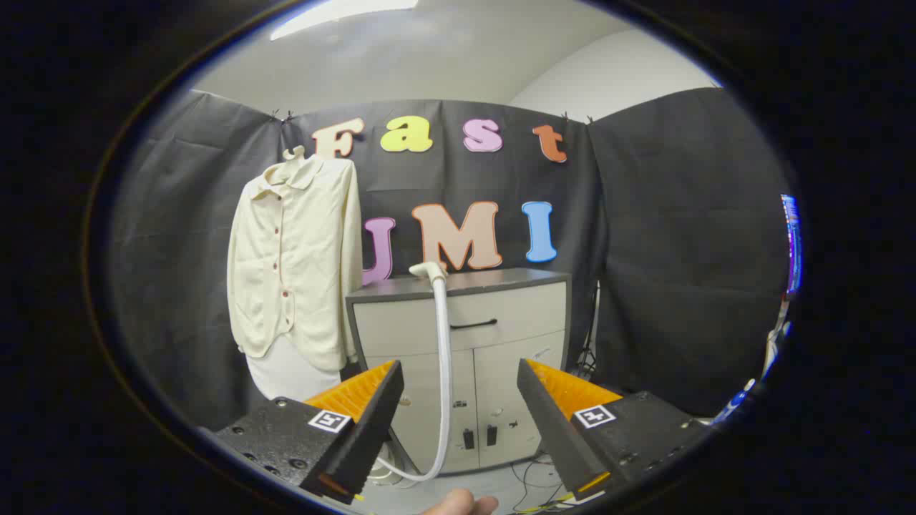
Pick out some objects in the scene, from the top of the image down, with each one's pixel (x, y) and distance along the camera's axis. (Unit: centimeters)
1. colorful letter cutout: [411, 133], 86.0 cm
2. colorful letter cutout: [481, 135], 92.0 cm
3. colorful letter cutout: [330, 139], 77.9 cm
4. colorful letter cutout: [549, 139], 98.6 cm
5. colorful letter cutout: [380, 228], 86.1 cm
6. colorful letter cutout: [439, 229], 90.2 cm
7. colorful letter cutout: [542, 249], 100.9 cm
8. white cabinet: [498, 319], 51.1 cm

